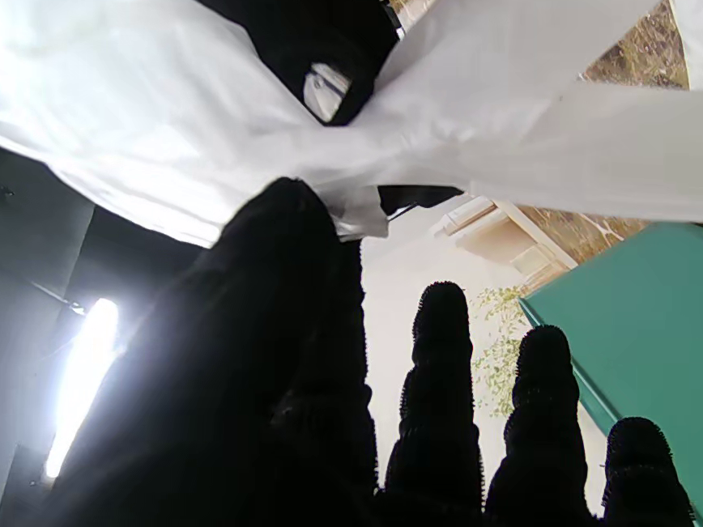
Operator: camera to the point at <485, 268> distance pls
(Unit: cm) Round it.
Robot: Maybe 92 cm.
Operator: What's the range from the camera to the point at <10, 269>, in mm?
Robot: Approximately 2889 mm.
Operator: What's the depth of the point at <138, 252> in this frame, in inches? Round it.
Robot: It's 137 in away.
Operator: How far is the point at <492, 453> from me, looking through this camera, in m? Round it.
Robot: Maybe 0.68 m.
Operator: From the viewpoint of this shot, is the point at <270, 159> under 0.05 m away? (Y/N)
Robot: N
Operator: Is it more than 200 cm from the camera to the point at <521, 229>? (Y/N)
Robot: N
